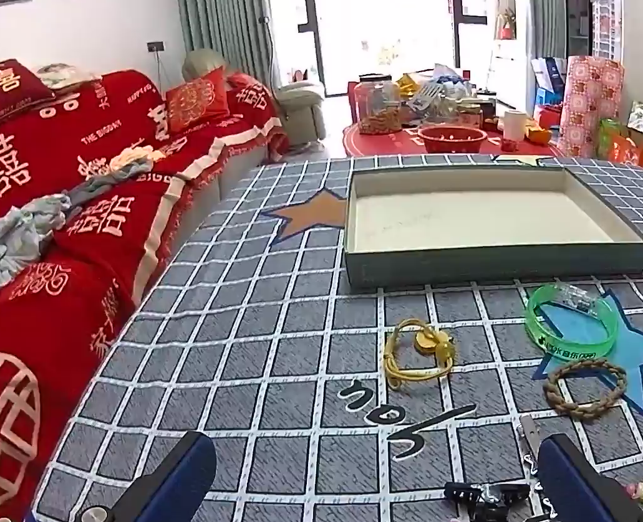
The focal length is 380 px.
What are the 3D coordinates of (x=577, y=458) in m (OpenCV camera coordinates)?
(0.063, 0.047, 0.071)

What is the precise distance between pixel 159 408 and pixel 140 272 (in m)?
0.849

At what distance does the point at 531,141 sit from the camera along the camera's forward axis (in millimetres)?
1081

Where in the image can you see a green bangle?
[572,322]

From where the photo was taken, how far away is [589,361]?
0.203m

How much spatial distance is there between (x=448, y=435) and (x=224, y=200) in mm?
476

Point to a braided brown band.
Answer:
(586,388)

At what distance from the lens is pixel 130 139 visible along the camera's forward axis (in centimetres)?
178.7

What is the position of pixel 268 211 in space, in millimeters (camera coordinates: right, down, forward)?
(-70, -66, 505)

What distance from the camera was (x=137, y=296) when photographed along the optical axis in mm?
974

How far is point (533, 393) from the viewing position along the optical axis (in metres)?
0.200

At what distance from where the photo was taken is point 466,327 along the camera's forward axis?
261 millimetres

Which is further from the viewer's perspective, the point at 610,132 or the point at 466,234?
the point at 610,132

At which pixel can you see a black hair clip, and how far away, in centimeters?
[486,506], 13.4 centimeters

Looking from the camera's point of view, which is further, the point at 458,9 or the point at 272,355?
the point at 458,9

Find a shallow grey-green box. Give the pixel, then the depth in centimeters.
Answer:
(496, 266), 29.6 centimeters

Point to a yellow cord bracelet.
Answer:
[419,357]

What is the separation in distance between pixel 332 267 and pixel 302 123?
2.444m

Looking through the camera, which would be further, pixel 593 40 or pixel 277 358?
pixel 593 40

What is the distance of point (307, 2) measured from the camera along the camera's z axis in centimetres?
407.9

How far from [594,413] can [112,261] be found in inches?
40.32

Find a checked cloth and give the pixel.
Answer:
[309, 285]

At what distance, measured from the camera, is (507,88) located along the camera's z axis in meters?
3.718
